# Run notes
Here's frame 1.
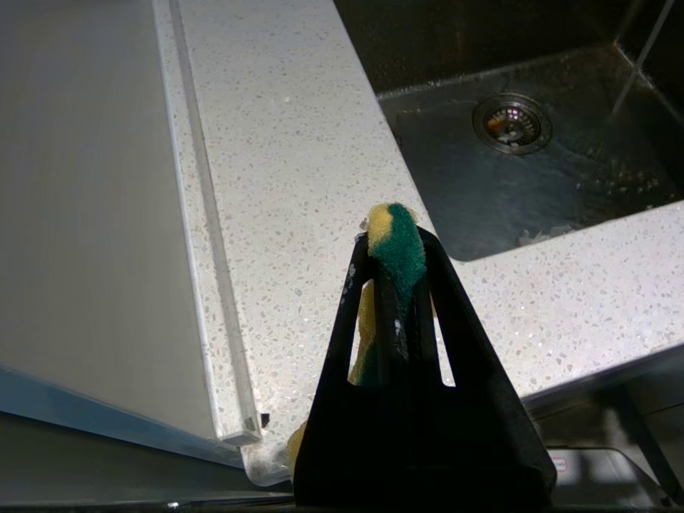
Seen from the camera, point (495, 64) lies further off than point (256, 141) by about 32.2 cm.
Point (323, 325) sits 31.5 cm from the camera.
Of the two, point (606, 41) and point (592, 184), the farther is point (606, 41).
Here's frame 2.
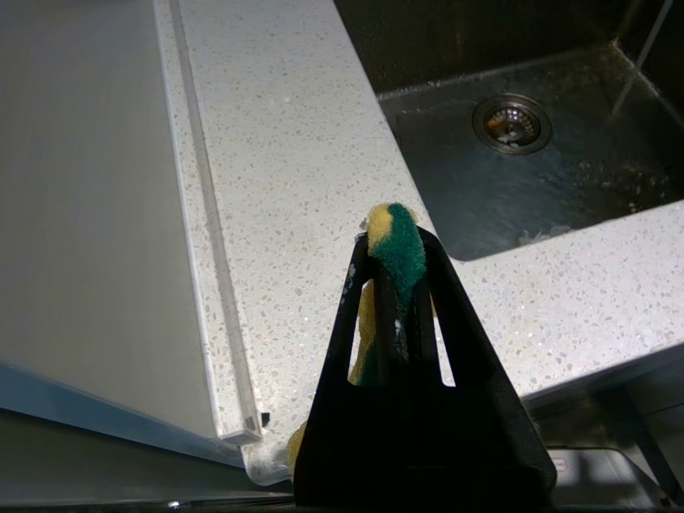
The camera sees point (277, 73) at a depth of 44.0 cm.
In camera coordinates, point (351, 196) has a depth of 36.7 cm.
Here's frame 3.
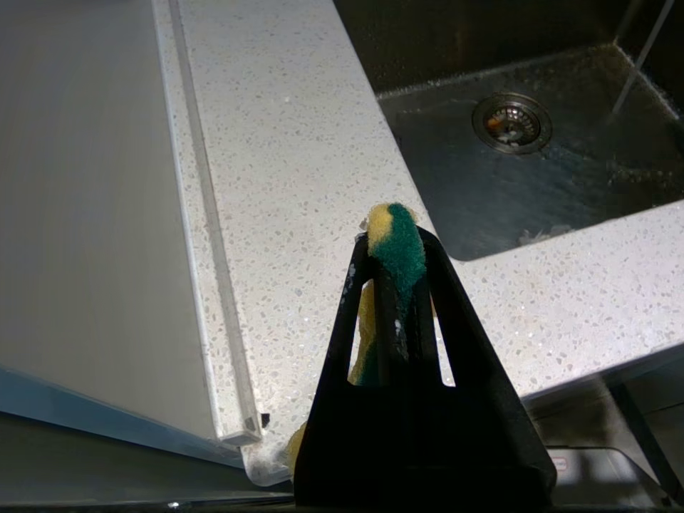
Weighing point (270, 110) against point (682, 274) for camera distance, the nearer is point (682, 274).
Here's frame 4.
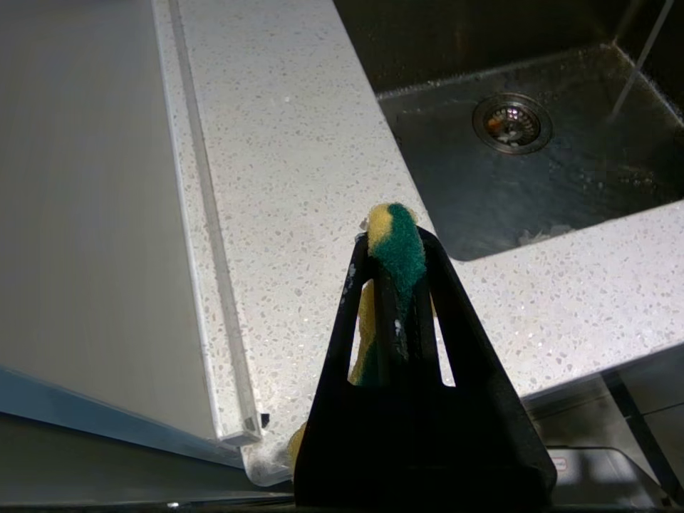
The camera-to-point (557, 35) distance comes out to 70.9 cm.
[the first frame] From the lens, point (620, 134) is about 68.2 cm away.
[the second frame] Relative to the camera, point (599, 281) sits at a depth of 32.1 cm.
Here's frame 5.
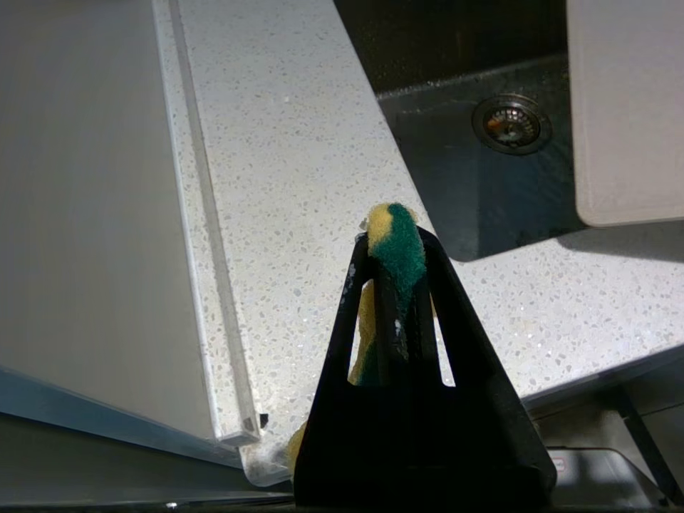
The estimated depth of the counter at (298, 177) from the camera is 37.9 cm.
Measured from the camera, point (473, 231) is 60.5 cm away.
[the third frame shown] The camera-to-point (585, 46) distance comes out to 74.1 cm.
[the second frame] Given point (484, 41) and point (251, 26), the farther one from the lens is point (484, 41).
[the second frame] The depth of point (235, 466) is 29.5 cm.
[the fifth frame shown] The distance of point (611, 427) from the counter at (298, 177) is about 79.2 cm.
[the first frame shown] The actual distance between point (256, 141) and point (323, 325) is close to 18.0 cm.
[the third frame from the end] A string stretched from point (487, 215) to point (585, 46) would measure 37.1 cm.
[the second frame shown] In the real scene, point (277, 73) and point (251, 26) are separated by 7.7 cm, point to point.
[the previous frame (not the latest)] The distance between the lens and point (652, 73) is 72.2 cm.
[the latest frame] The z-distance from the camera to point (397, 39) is 64.4 cm.
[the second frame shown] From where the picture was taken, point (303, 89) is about 43.0 cm away.
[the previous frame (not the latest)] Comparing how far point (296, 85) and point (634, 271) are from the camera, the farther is point (296, 85).
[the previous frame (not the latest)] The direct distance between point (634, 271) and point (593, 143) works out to 42.7 cm.
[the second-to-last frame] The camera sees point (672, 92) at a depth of 69.9 cm.
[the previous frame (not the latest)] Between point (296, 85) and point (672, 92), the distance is 62.3 cm.
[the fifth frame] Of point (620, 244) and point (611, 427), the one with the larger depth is point (611, 427).
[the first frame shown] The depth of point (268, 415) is 29.0 cm.
